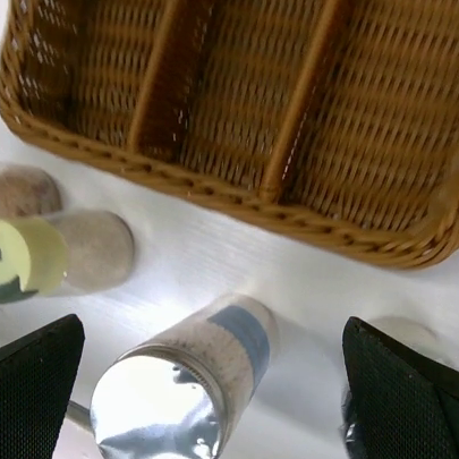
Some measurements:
How much approach distance remains between the fingertips and the brown wicker tray near [348, 130]? (in millimetres) Just the number. -> 164
Depth reading at the small blue label near [232, 317]? (in millimetres) Just the number. -> 248
In this wrist-cam shot, is the brown wicker tray near [348, 130] on the left or the right side of the fingers? -> right
